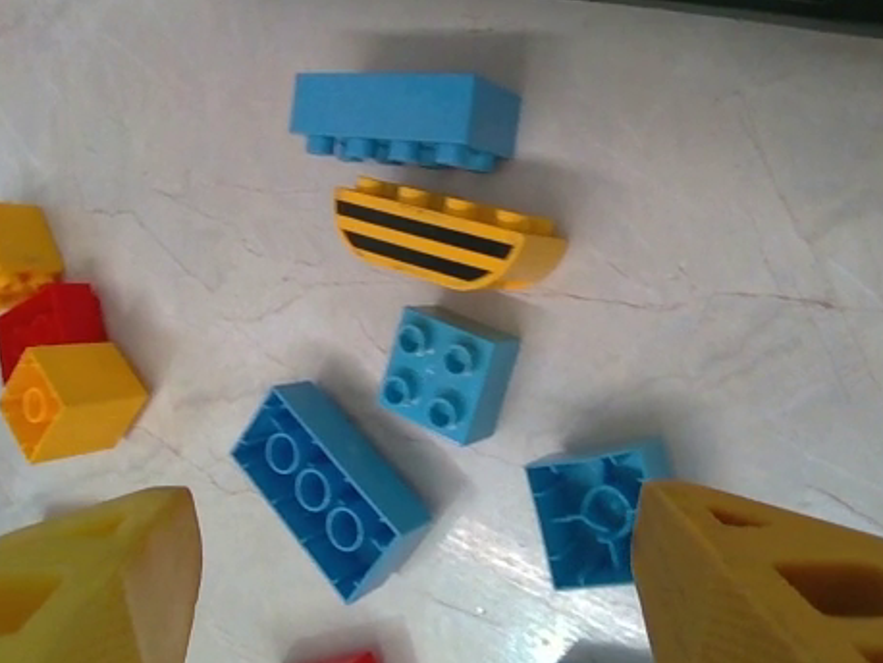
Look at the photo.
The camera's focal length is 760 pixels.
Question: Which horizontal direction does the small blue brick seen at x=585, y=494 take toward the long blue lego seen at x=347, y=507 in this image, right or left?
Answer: Left

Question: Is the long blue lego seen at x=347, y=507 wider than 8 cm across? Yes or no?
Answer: No

